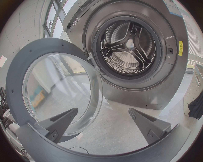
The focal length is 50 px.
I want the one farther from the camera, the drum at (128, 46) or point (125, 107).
point (125, 107)
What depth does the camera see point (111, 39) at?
44.3 cm
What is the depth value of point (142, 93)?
28.6 cm
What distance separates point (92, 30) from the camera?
19.5 cm
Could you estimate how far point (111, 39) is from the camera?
44.1 cm
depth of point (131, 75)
30.7 cm
